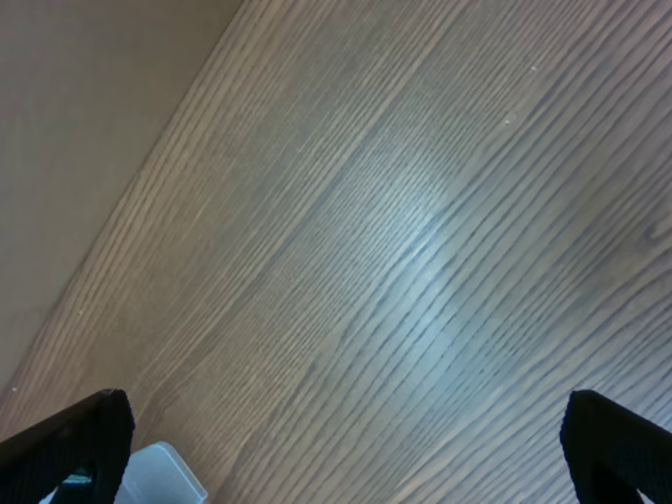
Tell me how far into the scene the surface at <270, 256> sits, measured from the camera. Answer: The estimated depth of the surface at <270, 256> from the camera is 404 millimetres.
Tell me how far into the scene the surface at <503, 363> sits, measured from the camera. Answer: The estimated depth of the surface at <503, 363> from the camera is 341 millimetres.
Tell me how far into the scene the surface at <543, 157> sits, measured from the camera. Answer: The estimated depth of the surface at <543, 157> from the camera is 326 millimetres.
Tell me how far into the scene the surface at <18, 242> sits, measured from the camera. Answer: The estimated depth of the surface at <18, 242> from the camera is 404 millimetres.
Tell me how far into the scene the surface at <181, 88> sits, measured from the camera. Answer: The estimated depth of the surface at <181, 88> from the camera is 420 millimetres.
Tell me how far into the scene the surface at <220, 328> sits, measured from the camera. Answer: The estimated depth of the surface at <220, 328> from the camera is 425 millimetres.
